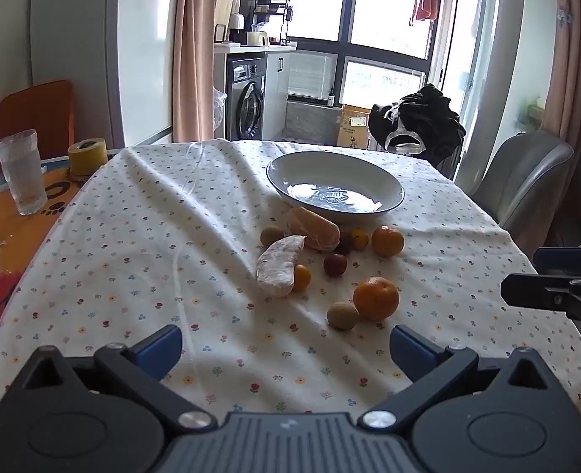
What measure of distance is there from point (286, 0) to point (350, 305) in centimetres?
299.8

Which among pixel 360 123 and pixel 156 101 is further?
pixel 360 123

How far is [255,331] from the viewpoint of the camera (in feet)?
0.88

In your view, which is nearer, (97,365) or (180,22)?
(97,365)

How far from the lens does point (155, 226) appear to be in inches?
14.86

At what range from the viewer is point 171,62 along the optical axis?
1103 millimetres

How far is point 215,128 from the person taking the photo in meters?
1.62

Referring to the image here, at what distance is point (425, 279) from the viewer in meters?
0.35

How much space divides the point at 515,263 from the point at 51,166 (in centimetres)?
89.9

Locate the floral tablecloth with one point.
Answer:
(130, 233)

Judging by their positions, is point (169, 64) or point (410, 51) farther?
point (410, 51)

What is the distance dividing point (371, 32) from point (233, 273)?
288.6cm

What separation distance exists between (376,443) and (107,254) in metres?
0.35

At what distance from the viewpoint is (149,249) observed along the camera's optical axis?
1.110 feet

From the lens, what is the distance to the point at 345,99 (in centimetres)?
281.6

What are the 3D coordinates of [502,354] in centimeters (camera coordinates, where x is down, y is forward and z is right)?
(12.0, 25.8, 22.2)

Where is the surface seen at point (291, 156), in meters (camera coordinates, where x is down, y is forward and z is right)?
(-0.131, 0.509, 0.003)

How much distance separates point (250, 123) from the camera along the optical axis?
6.754 feet
